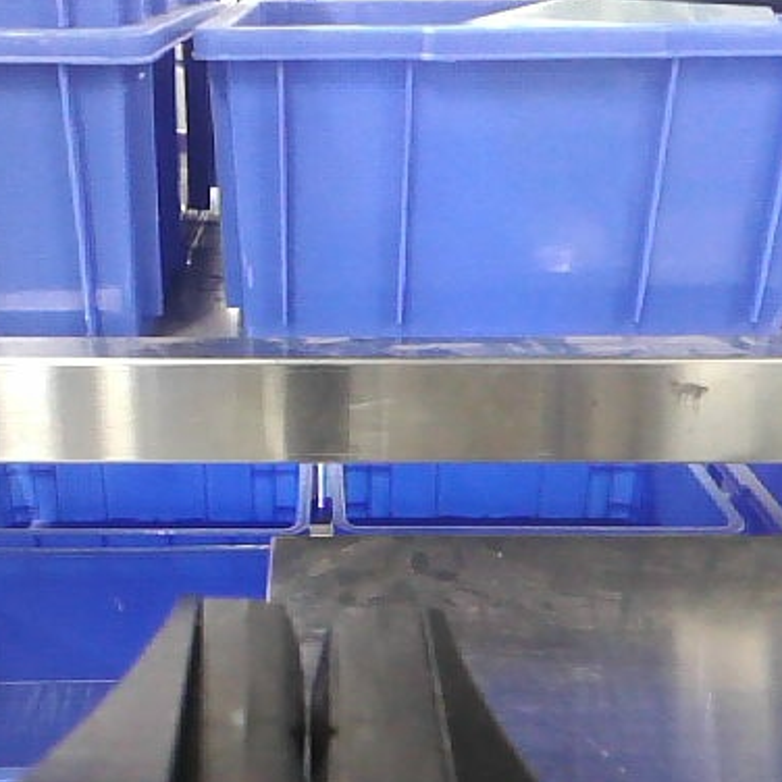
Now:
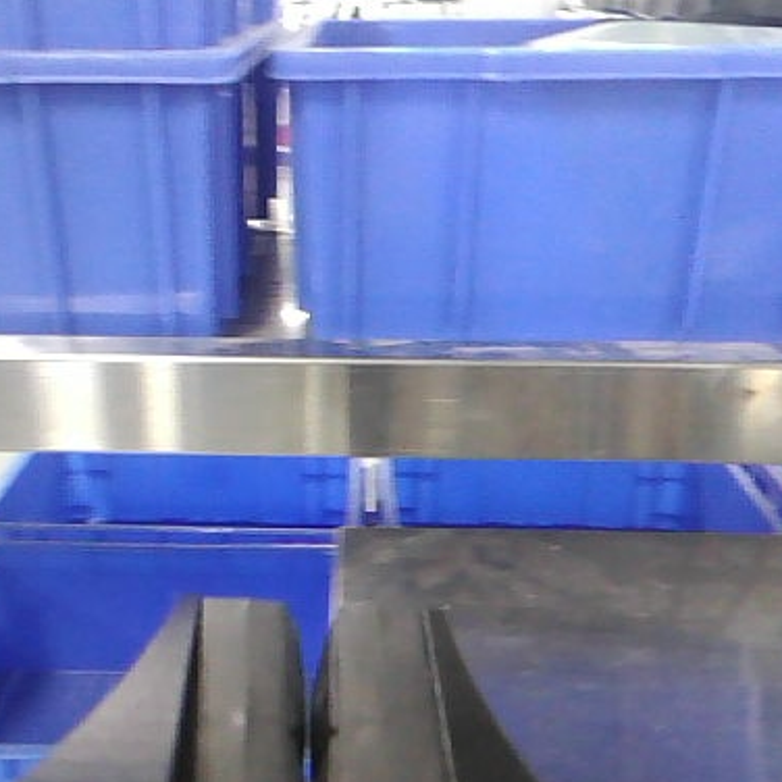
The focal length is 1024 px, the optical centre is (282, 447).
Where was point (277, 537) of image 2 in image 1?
[223, 539]
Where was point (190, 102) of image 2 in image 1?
[108, 85]
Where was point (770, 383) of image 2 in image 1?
[723, 379]
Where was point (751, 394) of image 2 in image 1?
[703, 390]
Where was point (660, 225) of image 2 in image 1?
[607, 214]
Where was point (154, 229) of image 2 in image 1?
[74, 222]
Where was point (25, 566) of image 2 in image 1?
out of view
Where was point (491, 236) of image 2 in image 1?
[432, 226]
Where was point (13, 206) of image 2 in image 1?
out of view
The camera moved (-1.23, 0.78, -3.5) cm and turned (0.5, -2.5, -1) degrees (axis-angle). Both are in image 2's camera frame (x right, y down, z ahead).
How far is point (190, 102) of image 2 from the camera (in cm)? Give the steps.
Same point in image 1: (108, 85)
Lens distortion: small
Corrected for the turn = (108, 85) rotated by (-0.5, 2.5, 1) degrees = (160, 95)
Disparity in x = 160 - 190 = -30 px
Pixels from centre = 160 - 282 = -122 px
Depth = (focal length * move right - pixels from centre * move ahead) / disparity = (1024 * (-1.23) - (-122) * (-3.5)) / (-30) = (-1259.52 - 427) / (-30) = -1686.52 / (-30) = 56.2 cm
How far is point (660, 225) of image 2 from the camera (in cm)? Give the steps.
Same point in image 1: (607, 214)
Lens distortion: small
Corrected for the turn = (607, 214) rotated by (-0.5, 2.5, 1) degrees = (660, 226)
Disparity in y = 226 - 225 = 1 px, too small to triangulate
Depth by eye ~ 57.9 cm
